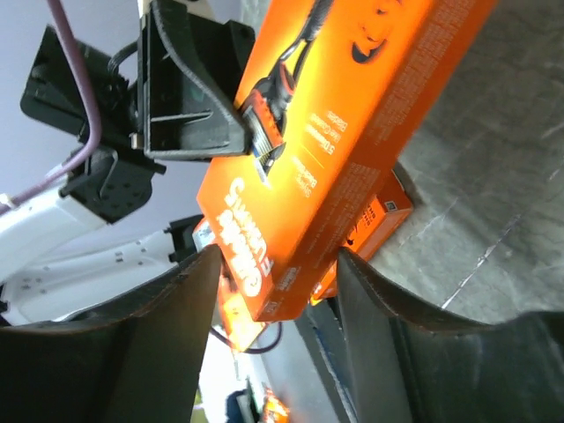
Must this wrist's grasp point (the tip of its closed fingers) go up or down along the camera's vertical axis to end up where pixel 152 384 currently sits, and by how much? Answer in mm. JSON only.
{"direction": "down", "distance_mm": 22}

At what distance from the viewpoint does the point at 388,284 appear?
0.099m

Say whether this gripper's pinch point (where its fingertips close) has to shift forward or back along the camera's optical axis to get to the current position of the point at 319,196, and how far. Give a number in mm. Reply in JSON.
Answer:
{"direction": "back", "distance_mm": 23}

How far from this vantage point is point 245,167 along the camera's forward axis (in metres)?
0.173

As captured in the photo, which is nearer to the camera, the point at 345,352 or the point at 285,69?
the point at 285,69

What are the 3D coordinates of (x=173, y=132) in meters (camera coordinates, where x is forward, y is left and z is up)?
(0.223, 0.075, 0.050)

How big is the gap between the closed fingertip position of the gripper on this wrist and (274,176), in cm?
3.3

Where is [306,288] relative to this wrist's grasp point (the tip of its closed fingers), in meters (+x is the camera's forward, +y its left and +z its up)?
(0.001, -0.013, -0.016)

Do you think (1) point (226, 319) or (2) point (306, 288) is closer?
(2) point (306, 288)

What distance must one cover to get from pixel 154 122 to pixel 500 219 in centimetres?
20.6

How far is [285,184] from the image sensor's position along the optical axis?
14.4cm

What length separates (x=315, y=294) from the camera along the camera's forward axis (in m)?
0.366

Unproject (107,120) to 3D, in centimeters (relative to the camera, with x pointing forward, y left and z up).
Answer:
(29.2, 15.5, 7.6)

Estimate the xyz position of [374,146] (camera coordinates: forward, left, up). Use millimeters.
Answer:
(119, -29, 22)

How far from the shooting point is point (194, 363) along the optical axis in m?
0.111

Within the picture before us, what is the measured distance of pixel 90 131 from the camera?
291 mm

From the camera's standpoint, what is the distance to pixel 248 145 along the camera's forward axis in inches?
6.86

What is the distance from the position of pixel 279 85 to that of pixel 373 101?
0.190 ft

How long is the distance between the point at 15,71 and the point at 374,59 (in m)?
0.593

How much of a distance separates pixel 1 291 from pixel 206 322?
15.50 inches

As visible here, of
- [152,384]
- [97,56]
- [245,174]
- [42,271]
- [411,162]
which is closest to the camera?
[152,384]

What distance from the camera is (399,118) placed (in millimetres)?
116

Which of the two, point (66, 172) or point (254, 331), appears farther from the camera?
point (66, 172)

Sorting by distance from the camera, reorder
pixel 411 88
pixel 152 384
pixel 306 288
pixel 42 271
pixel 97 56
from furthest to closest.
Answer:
1. pixel 42 271
2. pixel 97 56
3. pixel 306 288
4. pixel 411 88
5. pixel 152 384

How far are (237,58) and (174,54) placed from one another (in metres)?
0.046

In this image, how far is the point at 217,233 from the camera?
186 millimetres

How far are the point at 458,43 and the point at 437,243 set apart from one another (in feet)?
0.462
